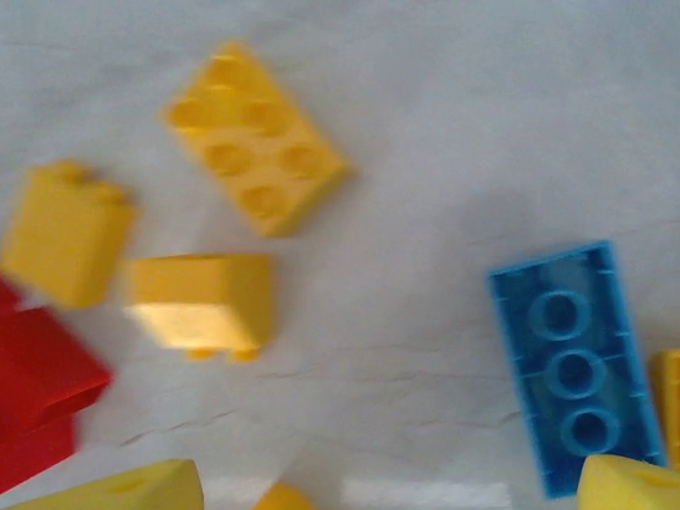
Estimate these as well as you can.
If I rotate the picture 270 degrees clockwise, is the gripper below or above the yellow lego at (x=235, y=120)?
above
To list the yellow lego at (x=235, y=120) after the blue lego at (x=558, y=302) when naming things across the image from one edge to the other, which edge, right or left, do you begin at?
right
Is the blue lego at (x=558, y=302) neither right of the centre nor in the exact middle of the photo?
no
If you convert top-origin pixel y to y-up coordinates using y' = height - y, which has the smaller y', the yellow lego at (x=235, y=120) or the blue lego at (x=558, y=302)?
the blue lego
